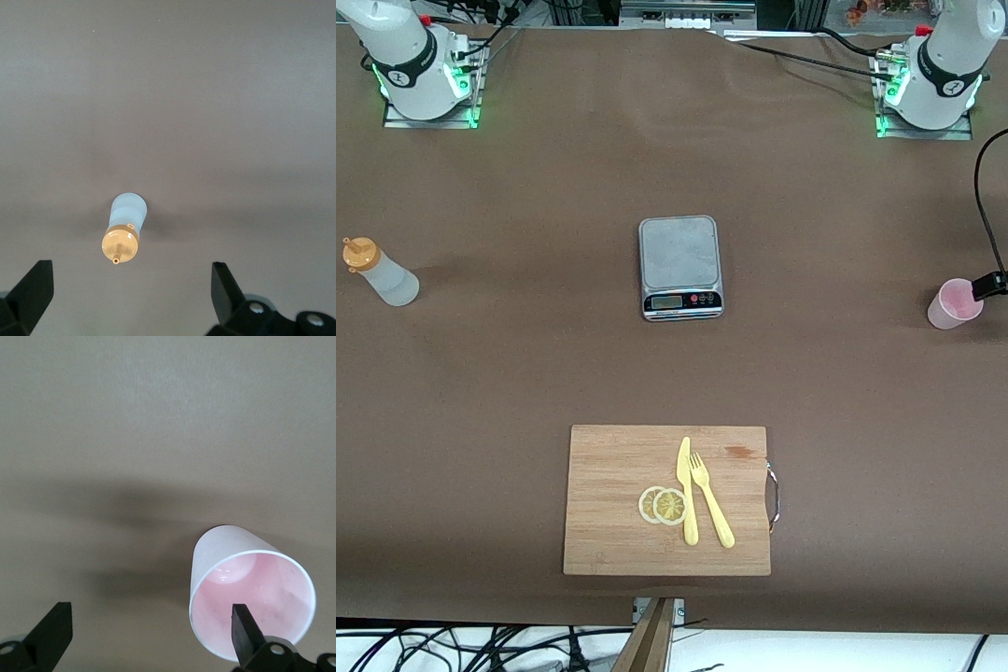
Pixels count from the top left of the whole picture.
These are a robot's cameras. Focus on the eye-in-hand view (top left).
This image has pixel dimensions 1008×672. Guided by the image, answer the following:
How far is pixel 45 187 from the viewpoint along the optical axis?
525 millimetres

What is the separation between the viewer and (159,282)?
57.8cm

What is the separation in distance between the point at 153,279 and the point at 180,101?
373mm

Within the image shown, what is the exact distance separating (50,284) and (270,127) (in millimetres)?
480

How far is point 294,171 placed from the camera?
0.545 meters

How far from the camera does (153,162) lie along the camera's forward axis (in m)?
0.526

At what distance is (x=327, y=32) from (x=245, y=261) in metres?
0.462

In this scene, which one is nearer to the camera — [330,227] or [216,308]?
[216,308]

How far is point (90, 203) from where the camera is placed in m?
0.536

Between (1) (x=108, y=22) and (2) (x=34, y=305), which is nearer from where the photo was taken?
(2) (x=34, y=305)

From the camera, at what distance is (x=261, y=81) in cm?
50.8

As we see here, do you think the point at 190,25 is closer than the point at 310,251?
Yes

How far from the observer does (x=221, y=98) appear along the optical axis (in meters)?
0.510

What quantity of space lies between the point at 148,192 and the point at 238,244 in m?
0.218

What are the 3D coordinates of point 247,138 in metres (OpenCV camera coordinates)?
(0.151, -0.057, 0.527)

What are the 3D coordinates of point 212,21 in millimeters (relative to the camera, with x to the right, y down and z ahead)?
(78, -260, 483)

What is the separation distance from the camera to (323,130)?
1.743 feet

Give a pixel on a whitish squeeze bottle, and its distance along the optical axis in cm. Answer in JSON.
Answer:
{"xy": [122, 235], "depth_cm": 38.8}
